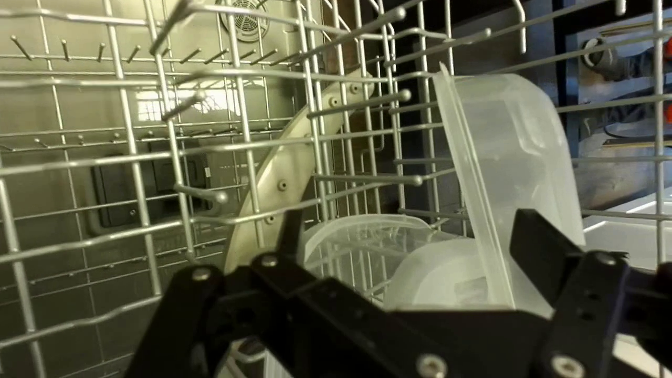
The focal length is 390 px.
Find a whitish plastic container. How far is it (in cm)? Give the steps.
Position in the image: (507, 142)
Opposite edges: (464, 198), (572, 169)
Apparent size = sqrt((572 - 464)^2 + (198 - 169)^2) = 112 px
Real size: about 6.1 cm
Distance = focal length * real size / apparent size = 390 * 6.1 / 112 = 21.2 cm
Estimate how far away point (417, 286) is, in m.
0.183
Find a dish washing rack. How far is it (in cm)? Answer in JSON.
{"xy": [111, 148], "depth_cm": 46.7}
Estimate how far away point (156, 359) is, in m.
0.079
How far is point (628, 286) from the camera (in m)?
0.108
